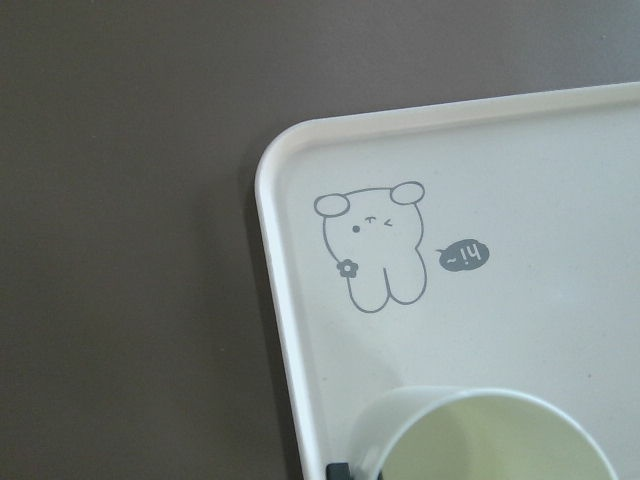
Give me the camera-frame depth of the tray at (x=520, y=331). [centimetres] 24.5
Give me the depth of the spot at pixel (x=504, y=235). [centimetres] 25.2
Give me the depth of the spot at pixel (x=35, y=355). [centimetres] 20.7
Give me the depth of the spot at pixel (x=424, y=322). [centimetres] 23.7
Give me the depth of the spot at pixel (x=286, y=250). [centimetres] 23.0
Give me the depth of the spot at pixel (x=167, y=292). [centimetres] 22.1
